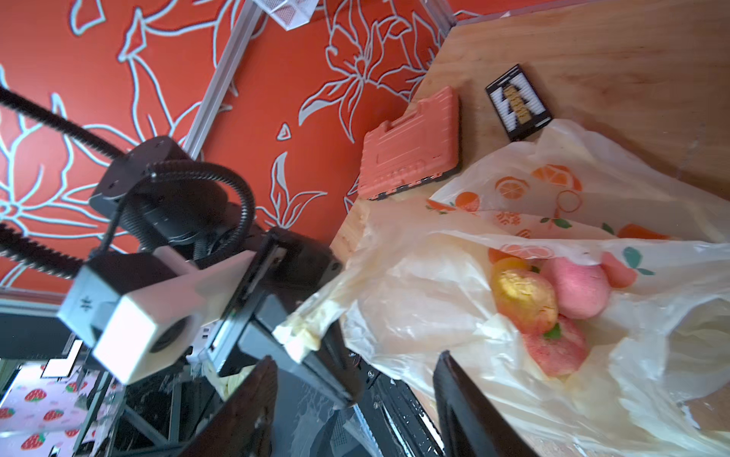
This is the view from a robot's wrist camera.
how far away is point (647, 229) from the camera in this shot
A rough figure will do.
approx. 0.31 m
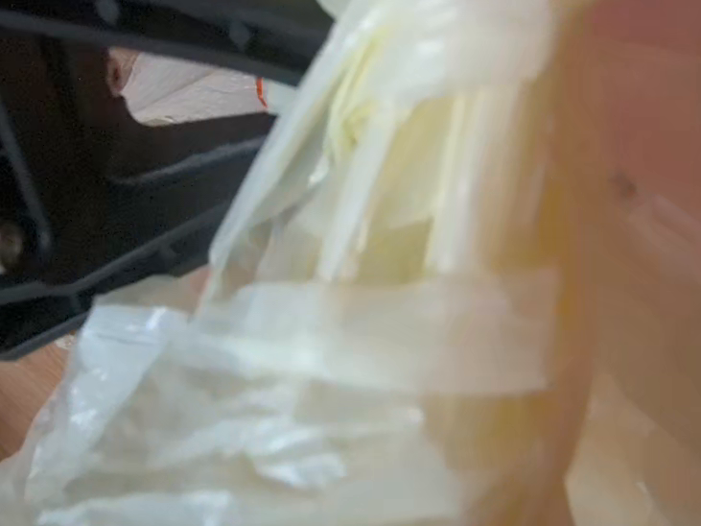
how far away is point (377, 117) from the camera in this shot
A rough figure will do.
approx. 0.06 m
